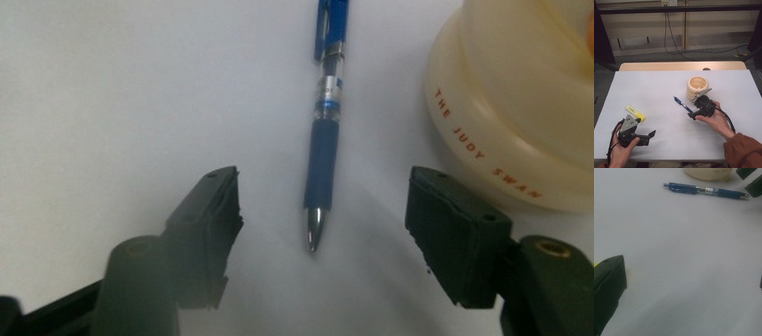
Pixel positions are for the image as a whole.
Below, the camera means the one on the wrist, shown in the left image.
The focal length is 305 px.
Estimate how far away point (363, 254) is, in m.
0.122
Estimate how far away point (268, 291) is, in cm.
11.8
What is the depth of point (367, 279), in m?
0.119
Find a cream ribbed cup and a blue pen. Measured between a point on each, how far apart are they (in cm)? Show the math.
Cream ribbed cup: pixel (517, 105), depth: about 9.0 cm
Blue pen: pixel (325, 125), depth: about 13.0 cm
Difference across the image: about 5.4 cm
Depth difference = 13.0 - 9.0 = 4.0 cm
Straight-line distance = sqrt(difference across the image^2 + depth difference^2) = sqrt(5.4^2 + 4.0^2) = 6.7 cm
